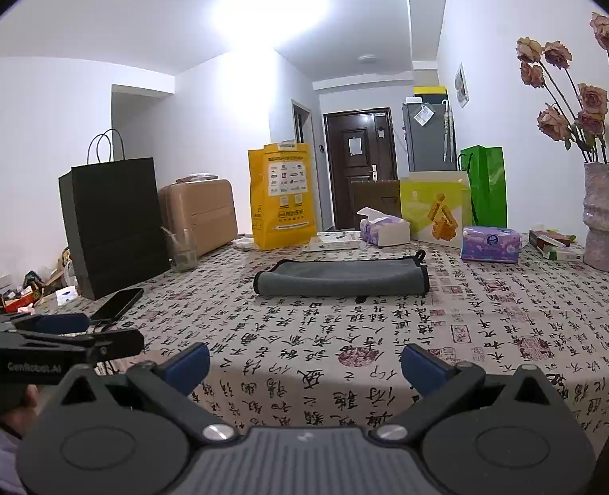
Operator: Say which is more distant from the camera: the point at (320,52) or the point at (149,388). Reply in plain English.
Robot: In this photo, of the point at (320,52) and the point at (149,388), the more distant one is the point at (320,52).
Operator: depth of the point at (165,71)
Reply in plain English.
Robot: The distance from the camera to the point at (165,71) is 121.0 inches.
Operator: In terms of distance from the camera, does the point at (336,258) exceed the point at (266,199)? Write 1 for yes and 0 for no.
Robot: 0
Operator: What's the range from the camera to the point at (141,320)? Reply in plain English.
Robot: From the lens, the point at (141,320) is about 17.8 inches away.
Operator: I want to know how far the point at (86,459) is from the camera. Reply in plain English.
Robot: From the lens, the point at (86,459) is about 1.3 inches away.
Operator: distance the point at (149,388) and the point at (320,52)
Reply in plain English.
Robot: As the crow flies, the point at (149,388) to the point at (320,52) is 170.4 inches.
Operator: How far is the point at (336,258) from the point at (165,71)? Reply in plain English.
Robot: The vector from the point at (336,258) to the point at (165,71) has a length of 151.4 inches.
